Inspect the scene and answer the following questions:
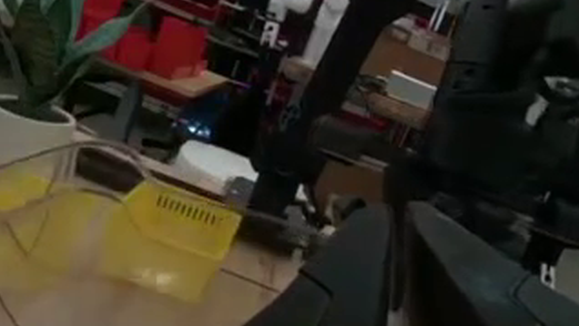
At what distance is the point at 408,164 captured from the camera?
383mm

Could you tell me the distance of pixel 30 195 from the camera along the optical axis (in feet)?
1.947

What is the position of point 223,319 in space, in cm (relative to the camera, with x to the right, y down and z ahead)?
(-6.3, 15.1, 59.0)

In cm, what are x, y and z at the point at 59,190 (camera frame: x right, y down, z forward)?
(-22.2, 2.6, 59.9)

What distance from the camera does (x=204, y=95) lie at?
2245mm

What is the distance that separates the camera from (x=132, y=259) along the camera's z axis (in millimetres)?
583

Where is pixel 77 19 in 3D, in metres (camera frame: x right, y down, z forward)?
(-0.248, -0.171, 0.714)

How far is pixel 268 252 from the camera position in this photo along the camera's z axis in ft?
2.533

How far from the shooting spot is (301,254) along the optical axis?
796mm

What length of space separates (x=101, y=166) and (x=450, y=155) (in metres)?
0.596

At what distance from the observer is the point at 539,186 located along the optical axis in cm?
33.8

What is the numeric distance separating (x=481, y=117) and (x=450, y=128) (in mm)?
21

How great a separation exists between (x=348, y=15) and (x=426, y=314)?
22.77 inches

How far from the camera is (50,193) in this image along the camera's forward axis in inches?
23.46

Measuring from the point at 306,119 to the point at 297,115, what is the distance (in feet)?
0.047

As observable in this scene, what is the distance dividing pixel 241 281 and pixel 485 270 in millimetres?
623

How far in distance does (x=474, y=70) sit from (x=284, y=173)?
42.7cm

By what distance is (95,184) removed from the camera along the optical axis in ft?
2.691
